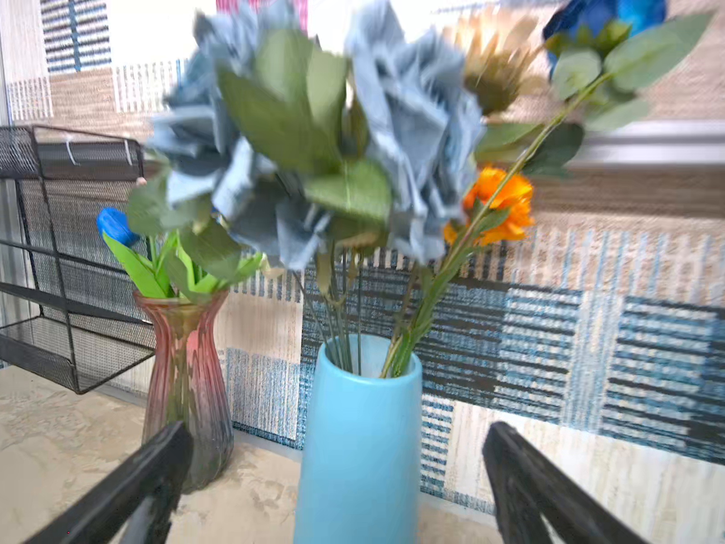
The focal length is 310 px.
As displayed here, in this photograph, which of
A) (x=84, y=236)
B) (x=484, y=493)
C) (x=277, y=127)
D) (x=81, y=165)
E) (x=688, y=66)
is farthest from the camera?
(x=84, y=236)

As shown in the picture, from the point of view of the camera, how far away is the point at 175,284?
1.054 ft

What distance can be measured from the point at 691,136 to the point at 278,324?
45.1cm

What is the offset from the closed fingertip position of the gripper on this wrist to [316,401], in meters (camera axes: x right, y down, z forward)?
(-0.023, 0.032, 0.110)

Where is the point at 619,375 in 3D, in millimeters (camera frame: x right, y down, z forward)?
(264, 100, 342)

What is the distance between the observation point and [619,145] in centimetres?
26.4

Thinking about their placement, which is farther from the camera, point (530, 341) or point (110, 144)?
point (110, 144)

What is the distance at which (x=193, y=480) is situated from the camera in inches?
13.22

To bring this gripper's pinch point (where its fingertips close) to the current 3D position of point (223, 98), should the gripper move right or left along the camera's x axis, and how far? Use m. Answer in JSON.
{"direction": "left", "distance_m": 0.041}

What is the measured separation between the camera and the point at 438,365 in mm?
390

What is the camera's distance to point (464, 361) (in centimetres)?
38.1

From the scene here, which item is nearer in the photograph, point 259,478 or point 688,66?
point 688,66

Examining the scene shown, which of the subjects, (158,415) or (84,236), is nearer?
(158,415)

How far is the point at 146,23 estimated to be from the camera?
411 millimetres

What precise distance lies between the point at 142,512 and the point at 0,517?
1.378 ft

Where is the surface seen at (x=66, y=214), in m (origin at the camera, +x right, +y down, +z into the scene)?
(-0.538, -0.097, 0.510)

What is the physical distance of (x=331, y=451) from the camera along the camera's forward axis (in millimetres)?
194

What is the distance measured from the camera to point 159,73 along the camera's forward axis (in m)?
0.421

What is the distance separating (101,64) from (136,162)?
189 mm

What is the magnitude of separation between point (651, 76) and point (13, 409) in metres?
0.815

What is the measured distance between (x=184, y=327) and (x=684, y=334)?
50.3 centimetres

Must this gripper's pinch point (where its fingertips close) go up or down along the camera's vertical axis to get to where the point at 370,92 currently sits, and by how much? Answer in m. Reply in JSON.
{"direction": "up", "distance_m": 0.113}

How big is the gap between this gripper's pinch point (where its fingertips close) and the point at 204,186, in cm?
11.1

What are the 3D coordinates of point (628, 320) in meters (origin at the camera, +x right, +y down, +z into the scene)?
(0.267, 0.046, 0.333)

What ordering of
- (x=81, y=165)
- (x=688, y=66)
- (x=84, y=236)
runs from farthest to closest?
(x=84, y=236)
(x=81, y=165)
(x=688, y=66)

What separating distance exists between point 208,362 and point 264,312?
0.389 ft

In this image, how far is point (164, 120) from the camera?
13.4 centimetres
